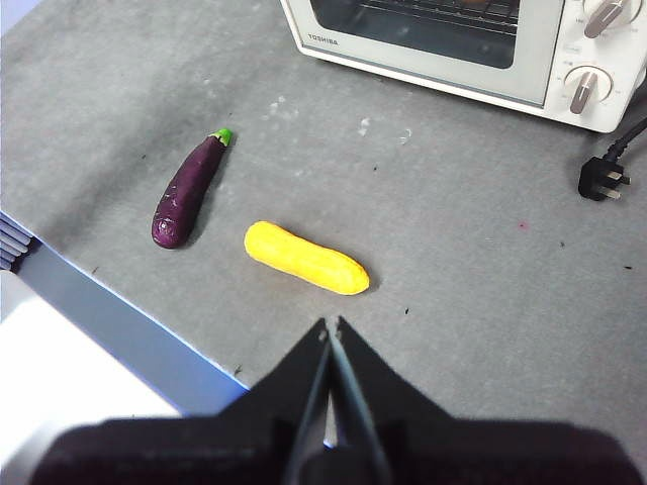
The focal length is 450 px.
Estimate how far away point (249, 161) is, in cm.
52.7
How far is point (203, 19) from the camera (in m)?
0.677
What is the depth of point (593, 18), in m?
0.315
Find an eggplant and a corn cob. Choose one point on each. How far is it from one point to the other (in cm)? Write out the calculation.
Eggplant: pixel (187, 189), depth ~ 48.6 cm
Corn cob: pixel (305, 259), depth ~ 41.2 cm
Offset in the image plane ~ 14.8 cm
Depth offset = 48.6 - 41.2 = 7.4 cm
Total distance = sqrt(offset in the image plane**2 + depth offset**2) = sqrt(14.8**2 + 7.4**2) = 16.5 cm
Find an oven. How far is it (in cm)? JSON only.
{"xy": [474, 39], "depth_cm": 41.2}
